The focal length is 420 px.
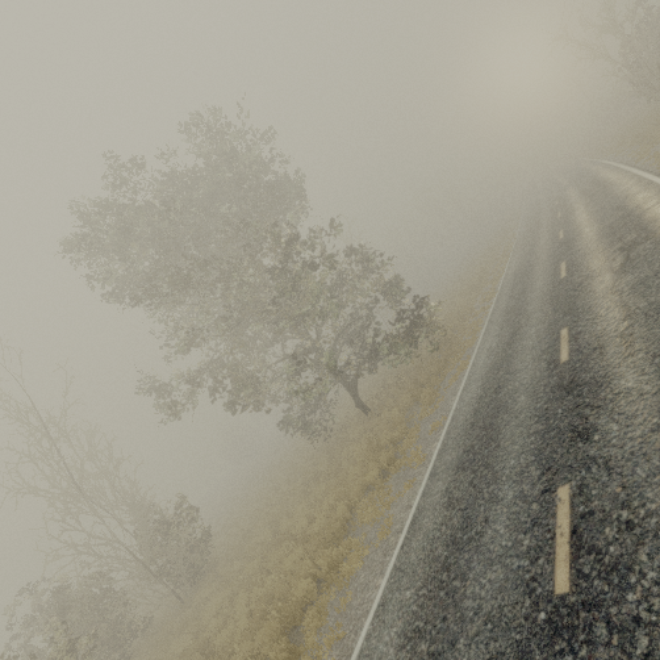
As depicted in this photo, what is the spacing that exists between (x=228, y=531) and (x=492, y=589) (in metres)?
23.3

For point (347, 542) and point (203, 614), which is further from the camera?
point (203, 614)

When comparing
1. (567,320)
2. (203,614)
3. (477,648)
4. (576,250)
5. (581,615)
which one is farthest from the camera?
(203,614)

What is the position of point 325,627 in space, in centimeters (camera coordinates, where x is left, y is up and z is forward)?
(5, -552, 791)

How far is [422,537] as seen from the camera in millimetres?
7219

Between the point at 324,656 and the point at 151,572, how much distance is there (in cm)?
1361

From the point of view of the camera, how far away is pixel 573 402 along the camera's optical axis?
21.5 ft

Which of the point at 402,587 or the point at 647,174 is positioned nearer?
the point at 402,587

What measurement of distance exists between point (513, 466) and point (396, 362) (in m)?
10.9

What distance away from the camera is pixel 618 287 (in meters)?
8.73

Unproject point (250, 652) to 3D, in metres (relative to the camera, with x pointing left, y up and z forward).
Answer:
(1.69, -7.06, 9.48)

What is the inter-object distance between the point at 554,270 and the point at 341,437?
1221 cm

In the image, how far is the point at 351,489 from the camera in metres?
12.7

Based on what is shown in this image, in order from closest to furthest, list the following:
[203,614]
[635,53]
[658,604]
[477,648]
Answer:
[658,604]
[477,648]
[203,614]
[635,53]

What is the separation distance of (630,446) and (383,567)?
16.6 ft

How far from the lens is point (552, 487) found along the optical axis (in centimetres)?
538

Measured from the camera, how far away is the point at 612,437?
5222mm

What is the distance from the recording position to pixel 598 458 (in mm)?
5114

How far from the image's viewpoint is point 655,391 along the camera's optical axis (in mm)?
5247

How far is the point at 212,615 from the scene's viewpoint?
14.0m

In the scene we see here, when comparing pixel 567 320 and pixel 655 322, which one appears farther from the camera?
pixel 567 320

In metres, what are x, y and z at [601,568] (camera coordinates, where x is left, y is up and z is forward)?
(-2.65, -2.32, 3.91)
